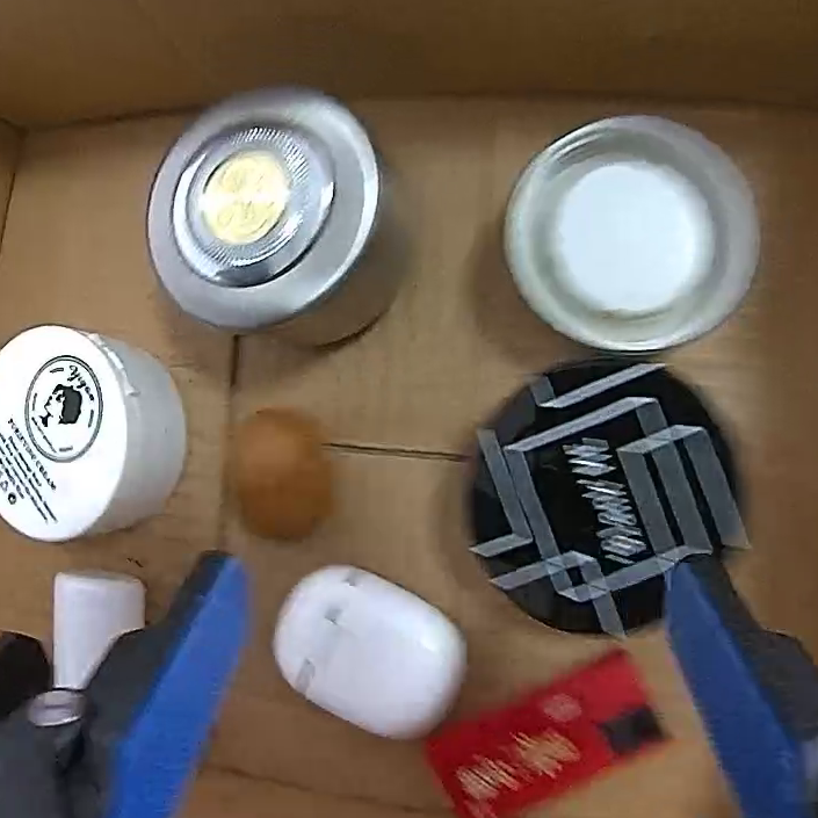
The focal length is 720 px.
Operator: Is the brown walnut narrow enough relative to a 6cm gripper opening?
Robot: Yes
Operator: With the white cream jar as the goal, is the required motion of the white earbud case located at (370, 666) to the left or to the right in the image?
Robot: left
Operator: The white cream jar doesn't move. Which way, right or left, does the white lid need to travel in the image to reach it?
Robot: left
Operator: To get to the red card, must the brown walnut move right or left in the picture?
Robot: right
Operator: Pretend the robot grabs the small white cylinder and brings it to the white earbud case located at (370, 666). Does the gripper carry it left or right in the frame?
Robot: right
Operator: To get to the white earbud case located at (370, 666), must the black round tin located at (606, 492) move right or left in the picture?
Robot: left
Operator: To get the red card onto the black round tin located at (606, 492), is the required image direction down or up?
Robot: up
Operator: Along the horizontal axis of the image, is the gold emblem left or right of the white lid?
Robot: left
